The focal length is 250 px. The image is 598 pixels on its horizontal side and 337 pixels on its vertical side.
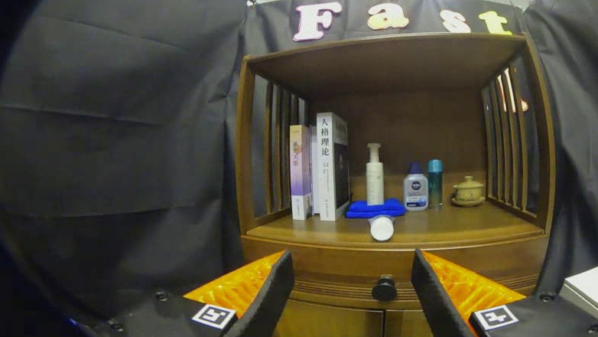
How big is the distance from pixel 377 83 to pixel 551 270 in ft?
4.080

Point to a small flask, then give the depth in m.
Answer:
[416, 187], 0.582 m

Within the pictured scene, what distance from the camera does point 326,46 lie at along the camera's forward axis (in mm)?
425

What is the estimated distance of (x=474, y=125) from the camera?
1.976 ft

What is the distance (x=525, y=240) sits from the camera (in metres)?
0.274

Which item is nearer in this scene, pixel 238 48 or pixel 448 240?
pixel 448 240

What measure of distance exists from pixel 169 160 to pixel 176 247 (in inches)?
14.90

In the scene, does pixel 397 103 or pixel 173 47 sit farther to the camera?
pixel 173 47

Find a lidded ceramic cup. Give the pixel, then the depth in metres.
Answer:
(468, 191), 0.535 metres

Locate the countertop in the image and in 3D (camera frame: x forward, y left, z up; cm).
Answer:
(477, 224), at (38.5, -33.6, -13.2)

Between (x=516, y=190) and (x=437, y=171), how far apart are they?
215 millimetres

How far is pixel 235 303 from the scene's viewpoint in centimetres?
9.3

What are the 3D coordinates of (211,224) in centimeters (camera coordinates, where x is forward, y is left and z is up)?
(96.5, 36.8, -25.6)

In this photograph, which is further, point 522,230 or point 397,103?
point 397,103

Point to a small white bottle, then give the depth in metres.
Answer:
(381,227), 0.408 metres

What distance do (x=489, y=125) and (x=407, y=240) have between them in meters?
0.485

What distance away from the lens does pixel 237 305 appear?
92mm

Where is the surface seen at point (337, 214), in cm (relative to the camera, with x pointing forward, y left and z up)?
(58.9, -8.9, -12.8)

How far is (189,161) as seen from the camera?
97.1cm

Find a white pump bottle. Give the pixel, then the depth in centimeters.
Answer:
(375, 175), 62.7 centimeters

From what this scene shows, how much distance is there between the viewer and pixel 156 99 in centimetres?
83.5

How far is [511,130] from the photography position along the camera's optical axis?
41.4 cm

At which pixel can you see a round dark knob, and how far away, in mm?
(385, 289), 338 mm
